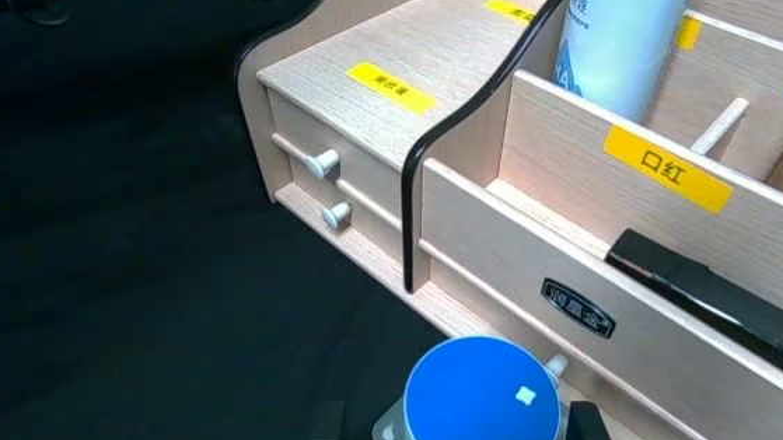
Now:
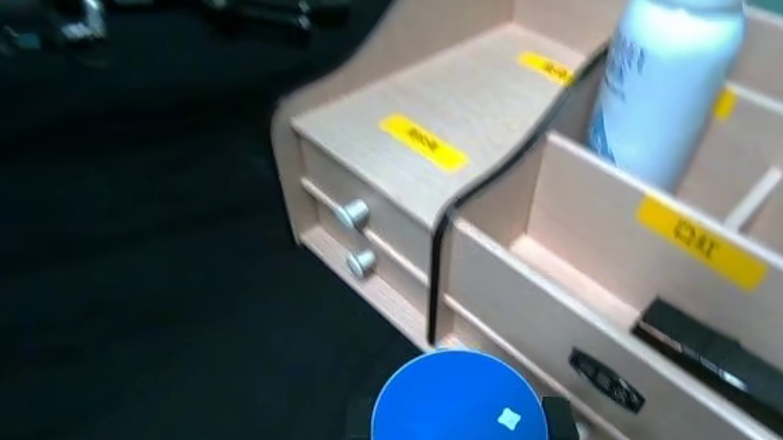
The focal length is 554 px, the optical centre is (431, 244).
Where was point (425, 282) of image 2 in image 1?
[399, 228]
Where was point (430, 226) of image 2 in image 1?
[400, 167]
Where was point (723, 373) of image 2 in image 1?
[693, 296]
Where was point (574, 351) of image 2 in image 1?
[547, 281]
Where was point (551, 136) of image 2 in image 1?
[518, 74]
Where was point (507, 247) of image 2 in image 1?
[479, 185]
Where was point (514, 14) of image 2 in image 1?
out of view
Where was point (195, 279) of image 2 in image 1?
[170, 241]
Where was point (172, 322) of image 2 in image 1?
[149, 284]
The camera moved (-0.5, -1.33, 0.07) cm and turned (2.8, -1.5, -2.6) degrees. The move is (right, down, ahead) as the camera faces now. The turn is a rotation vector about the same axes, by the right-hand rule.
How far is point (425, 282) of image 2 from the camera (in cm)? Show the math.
Match in image 1: (399, 228)
Lens distortion: small
Corrected for the turn = (399, 228) rotated by (-2.8, 1.5, 2.6) degrees = (414, 254)
Shift in y = 254 − 282 = -28 px
Pixels from centre = 254 − 244 = 10 px
Depth = (focal length × move down − pixels from centre × move ahead) ÷ shift = (554 × (-1.33) − 10 × 0.07) ÷ (-28) = (-736.82 − 0.7) ÷ (-28) = -737.52 ÷ (-28) = 26.3 cm
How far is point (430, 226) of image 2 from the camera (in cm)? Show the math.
Match in image 1: (400, 167)
Lens distortion: small
Corrected for the turn = (400, 167) rotated by (-2.8, 1.5, 2.6) degrees = (418, 194)
Shift in y = 194 − 226 = -32 px
Pixels from centre = 194 − 244 = -50 px
Depth = (focal length × move down − pixels from centre × move ahead) ÷ shift = (554 × (-1.33) − (-50) × 0.07) ÷ (-32) = (-736.82 − (-3.5)) ÷ (-32) = -733.32 ÷ (-32) = 22.9 cm
